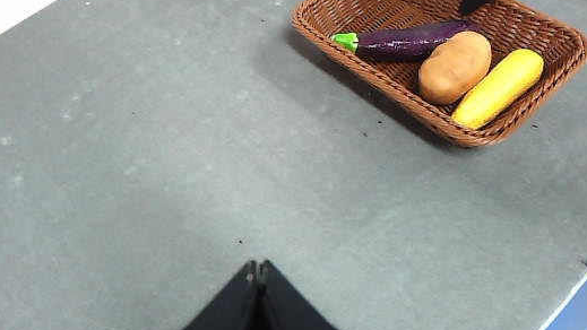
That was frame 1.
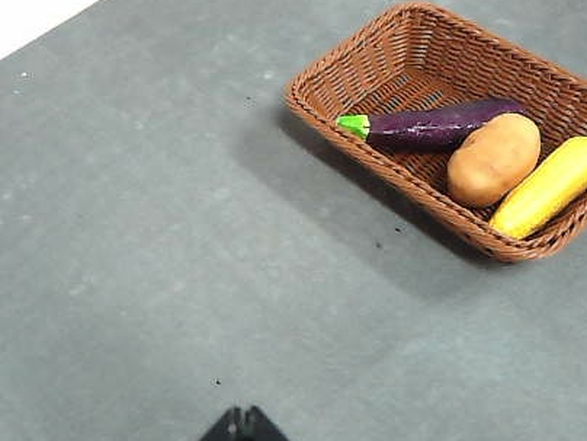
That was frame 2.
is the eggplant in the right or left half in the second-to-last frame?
right
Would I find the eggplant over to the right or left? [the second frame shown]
right
